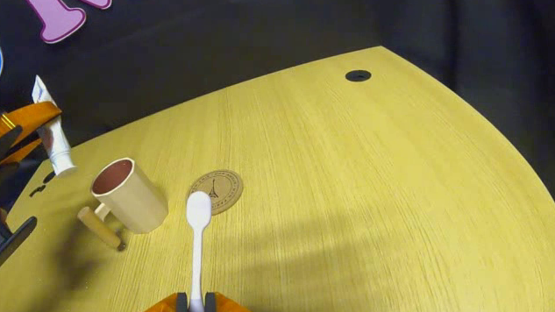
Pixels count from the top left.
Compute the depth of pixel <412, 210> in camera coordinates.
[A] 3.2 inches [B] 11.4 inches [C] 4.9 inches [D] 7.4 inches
[B]
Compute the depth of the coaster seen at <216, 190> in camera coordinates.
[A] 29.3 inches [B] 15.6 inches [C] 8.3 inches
[B]
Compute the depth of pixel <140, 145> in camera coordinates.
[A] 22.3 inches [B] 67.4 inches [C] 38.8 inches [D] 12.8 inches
[A]
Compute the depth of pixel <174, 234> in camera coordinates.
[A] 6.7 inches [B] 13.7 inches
[B]
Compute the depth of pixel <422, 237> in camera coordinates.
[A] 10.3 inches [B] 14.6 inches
[A]
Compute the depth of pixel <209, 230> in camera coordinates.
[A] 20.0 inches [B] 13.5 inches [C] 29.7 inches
[B]
